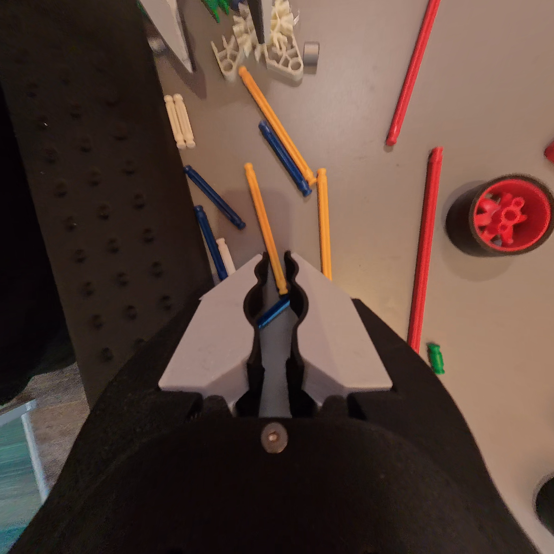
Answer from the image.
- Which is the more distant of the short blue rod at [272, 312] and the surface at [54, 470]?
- the surface at [54, 470]
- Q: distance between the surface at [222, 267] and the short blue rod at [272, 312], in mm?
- 45 millimetres
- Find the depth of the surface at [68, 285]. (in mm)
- 147 millimetres
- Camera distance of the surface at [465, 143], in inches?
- 5.6 inches
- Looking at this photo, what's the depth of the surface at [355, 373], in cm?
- 6.7 centimetres
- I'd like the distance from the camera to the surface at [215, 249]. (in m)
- 0.155 metres
